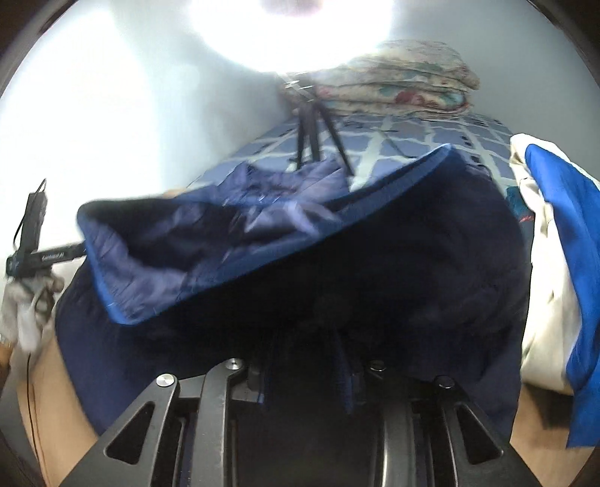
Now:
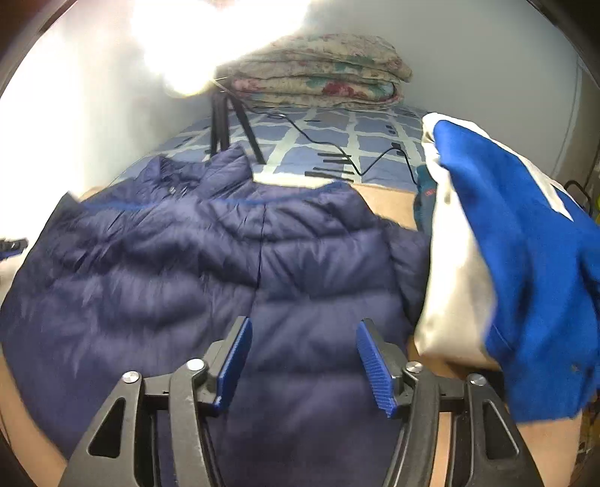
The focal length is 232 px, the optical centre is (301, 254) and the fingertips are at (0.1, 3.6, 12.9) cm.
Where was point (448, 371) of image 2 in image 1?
[526, 393]
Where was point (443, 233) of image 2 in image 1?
[540, 263]
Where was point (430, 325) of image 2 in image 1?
[526, 353]
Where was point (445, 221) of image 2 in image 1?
[542, 251]
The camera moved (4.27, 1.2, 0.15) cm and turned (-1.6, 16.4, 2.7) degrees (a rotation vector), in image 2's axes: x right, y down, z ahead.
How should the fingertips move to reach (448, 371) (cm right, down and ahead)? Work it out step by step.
Same point in image 1: (526, 393)
Lens distortion: too large to triangulate
Depth: about 14.3 cm
Right of the camera: about 12.0 cm
Down from the camera: about 9.5 cm
From the fingertips = (right, down, depth) - fingertips = (12.0, 9.5, 14.3) - (0.1, 3.6, 12.9) = (11.9, 5.9, 1.4) cm
Would the fingertips close on that exact spot? no
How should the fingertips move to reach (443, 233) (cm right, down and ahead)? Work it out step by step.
Same point in image 1: (540, 263)
Lens distortion: too large to triangulate
Depth: about 14.9 cm
Right of the camera: about 10.6 cm
Down from the camera: about -1.6 cm
From the fingertips = (right, down, depth) - fingertips = (10.6, -1.6, 14.9) - (0.1, 3.6, 12.9) = (10.5, -5.2, 2.0) cm
Would the fingertips close on that exact spot? no
